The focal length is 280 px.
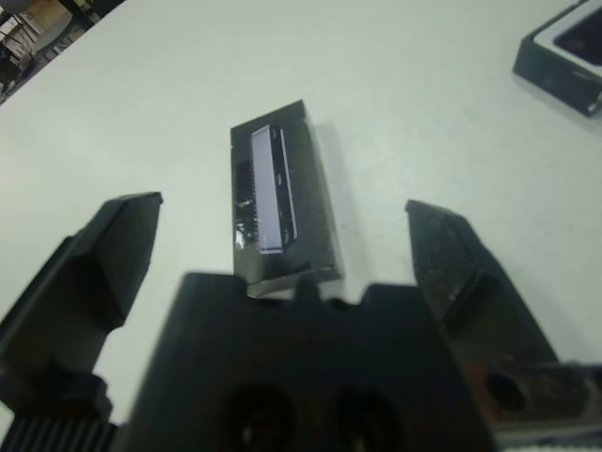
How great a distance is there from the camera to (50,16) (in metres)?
1.725

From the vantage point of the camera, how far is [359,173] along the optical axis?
0.545 feet

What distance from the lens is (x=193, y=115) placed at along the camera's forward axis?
253mm

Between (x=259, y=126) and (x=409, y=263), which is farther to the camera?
(x=259, y=126)

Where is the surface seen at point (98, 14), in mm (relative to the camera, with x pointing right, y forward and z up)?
(-1174, 1710, 1342)

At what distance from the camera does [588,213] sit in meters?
0.116

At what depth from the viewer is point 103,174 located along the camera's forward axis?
270 mm

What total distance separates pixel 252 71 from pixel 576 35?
8.36 inches

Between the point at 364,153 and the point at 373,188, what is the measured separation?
0.084 ft

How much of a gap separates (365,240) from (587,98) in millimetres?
122

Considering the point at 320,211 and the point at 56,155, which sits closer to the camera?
the point at 320,211

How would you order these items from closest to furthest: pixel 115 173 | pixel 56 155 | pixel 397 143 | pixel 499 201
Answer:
pixel 499 201, pixel 397 143, pixel 115 173, pixel 56 155

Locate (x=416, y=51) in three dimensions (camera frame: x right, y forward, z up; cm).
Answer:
(8.8, 18.4, 11.7)

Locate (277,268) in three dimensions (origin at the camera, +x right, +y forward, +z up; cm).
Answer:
(-0.3, 13.5, -2.0)

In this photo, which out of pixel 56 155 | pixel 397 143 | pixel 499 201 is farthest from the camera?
pixel 56 155

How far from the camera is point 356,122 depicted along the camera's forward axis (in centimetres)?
18.1

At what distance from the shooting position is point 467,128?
15.1 cm

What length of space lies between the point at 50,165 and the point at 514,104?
433 mm

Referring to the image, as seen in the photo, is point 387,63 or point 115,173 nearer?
point 387,63

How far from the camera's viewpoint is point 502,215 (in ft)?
0.423

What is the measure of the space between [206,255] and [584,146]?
8.25 inches

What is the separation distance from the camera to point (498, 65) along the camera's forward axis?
158 millimetres

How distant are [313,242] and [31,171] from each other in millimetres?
386
